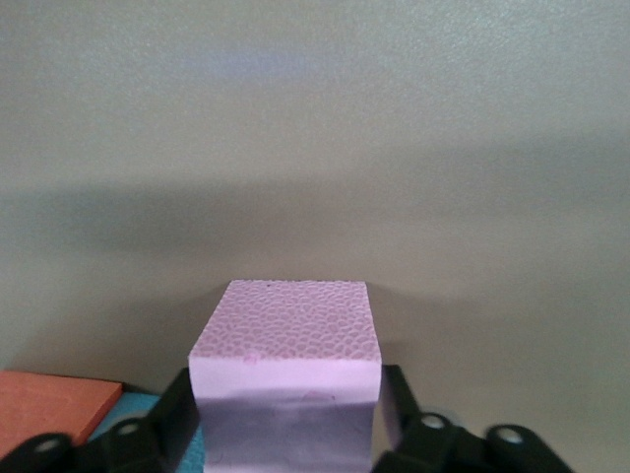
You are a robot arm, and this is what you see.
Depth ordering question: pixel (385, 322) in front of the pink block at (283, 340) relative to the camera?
No.
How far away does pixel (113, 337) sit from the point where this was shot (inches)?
7in.
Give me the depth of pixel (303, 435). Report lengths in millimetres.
119mm.
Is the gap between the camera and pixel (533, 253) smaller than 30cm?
Yes.
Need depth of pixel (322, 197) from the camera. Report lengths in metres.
0.16m.
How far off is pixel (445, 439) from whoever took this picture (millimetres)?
102mm.
